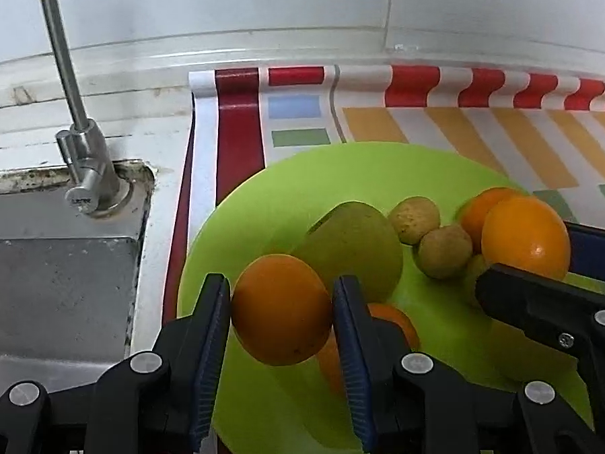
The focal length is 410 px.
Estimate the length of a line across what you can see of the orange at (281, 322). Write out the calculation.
Real span ≈ 3.5 cm
Opposite edges: (281, 253), (281, 366)
Span in pixels = 366 - 253 = 113 px
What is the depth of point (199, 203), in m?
0.253
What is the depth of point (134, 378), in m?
0.072
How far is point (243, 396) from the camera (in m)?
0.144
